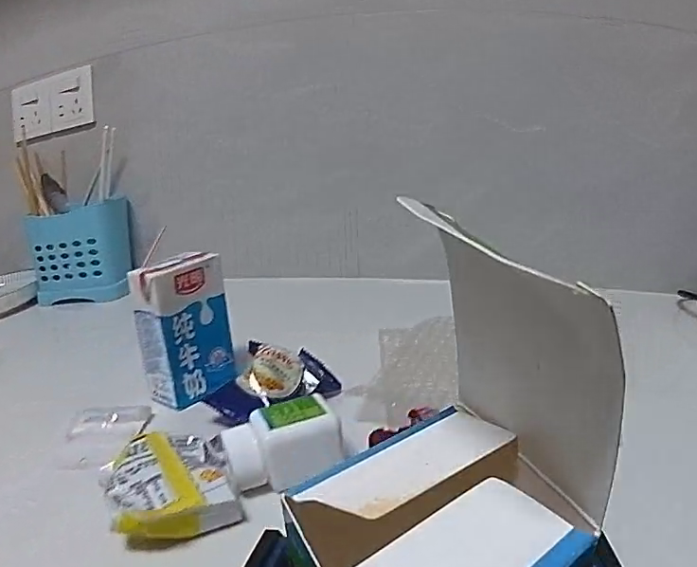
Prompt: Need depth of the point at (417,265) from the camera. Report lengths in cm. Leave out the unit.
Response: 72.3

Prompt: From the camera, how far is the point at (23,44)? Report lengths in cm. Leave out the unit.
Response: 76.4

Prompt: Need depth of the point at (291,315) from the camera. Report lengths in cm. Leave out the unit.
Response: 63.1

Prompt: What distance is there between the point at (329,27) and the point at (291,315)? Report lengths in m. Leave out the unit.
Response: 0.349

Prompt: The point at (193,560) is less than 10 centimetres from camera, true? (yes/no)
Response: No.

